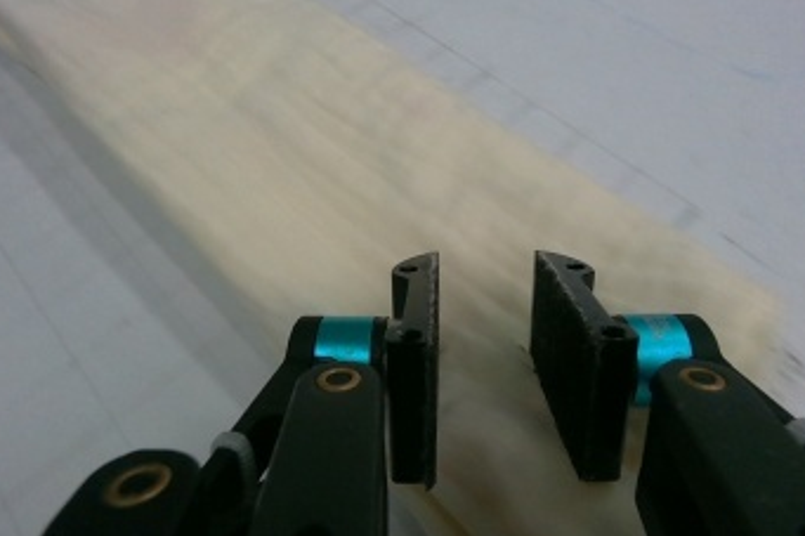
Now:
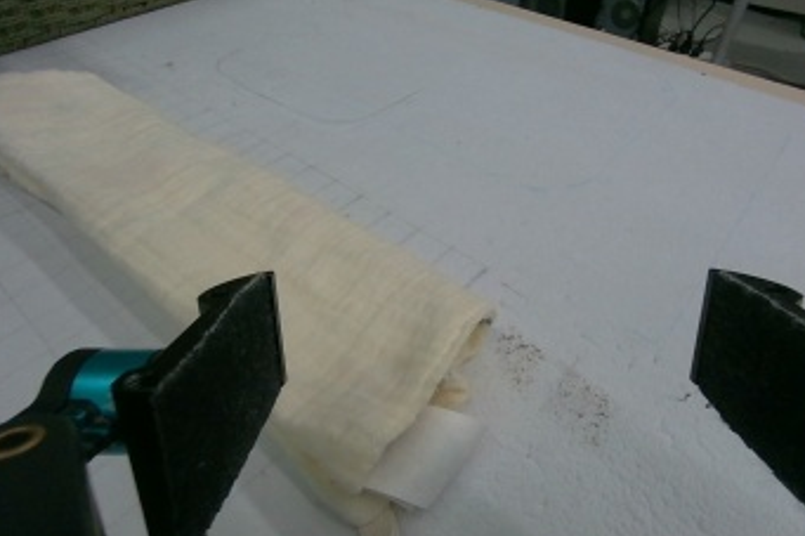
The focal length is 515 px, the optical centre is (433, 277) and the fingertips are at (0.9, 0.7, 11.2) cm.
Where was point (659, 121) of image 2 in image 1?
out of view
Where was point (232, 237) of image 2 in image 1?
[321, 152]
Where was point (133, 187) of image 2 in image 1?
[158, 50]
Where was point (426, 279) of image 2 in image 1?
[651, 242]
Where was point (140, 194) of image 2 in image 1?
[170, 64]
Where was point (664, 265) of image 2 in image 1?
out of view
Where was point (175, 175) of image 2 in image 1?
[220, 31]
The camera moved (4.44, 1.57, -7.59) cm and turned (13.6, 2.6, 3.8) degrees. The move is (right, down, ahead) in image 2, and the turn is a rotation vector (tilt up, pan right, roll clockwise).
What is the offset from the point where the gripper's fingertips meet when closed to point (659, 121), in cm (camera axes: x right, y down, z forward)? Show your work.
Match in image 1: out of view, so can't triangulate
Estimated depth ≈ 31.5 cm
Right of the camera = (x - centre x) · depth / focal length = (659 - 433) · 31.5 / 515 = 13.8 cm
Down from the camera = (y - centre y) · depth / focal length = (121 - 277) · 31.5 / 515 = -9.5 cm
From the fingertips = (right, down, depth) - fingertips = (13.8, -9.5, 31.5) - (0.9, 0.7, 11.2) = (12.9, -10.2, 20.3) cm
Between the fingers? no
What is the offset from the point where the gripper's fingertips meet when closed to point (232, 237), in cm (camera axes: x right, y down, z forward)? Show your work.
Match in image 1: (321, 152)
Lens distortion: small
With the camera's turn undone = (321, 152) rotated by (-13.6, -2.6, -3.8) degrees = (296, 284)
Parallax in x = 296 - 232 = 64 px
Pixels from centre = 296 - 433 = -137 px
Depth = (focal length · move right - pixels from centre · move ahead) / parallax = (515 · 4.44 - (-137) · (-7.59)) / 64 = (2286.6 - 1039.83) / 64 = 1246.77 / 64 = 19.5 cm
Right of the camera = (x - centre x) · depth / focal length = (232 - 433) · 19.5 / 515 = -7.6 cm
Down from the camera = (y - centre y) · depth / focal length = (237 - 277) · 19.5 / 515 = -1.5 cm
From the fingertips = (right, down, depth) - fingertips = (-7.6, -1.5, 19.5) - (0.9, 0.7, 11.2) = (-8.5, -2.2, 8.3) cm
Between the fingers? no
